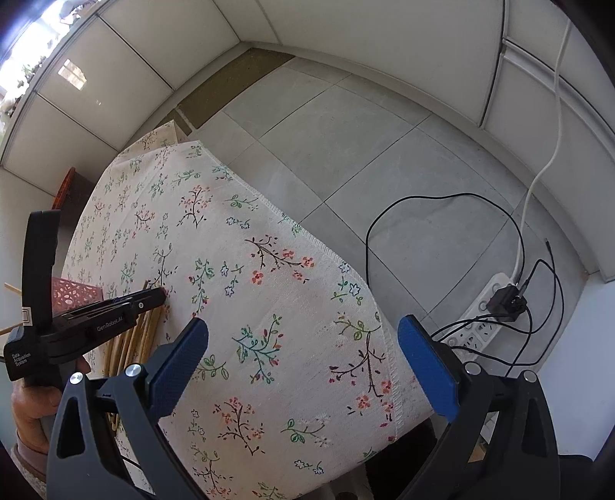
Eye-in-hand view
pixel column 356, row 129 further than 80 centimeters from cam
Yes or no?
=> No
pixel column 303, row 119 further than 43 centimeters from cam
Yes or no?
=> Yes
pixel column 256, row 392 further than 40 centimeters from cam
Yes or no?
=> No
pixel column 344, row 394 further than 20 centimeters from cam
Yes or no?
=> No
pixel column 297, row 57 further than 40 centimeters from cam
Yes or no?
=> Yes
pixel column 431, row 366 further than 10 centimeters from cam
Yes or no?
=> No
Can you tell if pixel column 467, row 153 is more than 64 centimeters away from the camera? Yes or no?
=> No
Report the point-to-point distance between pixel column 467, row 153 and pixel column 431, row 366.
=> Around 52.4 centimeters
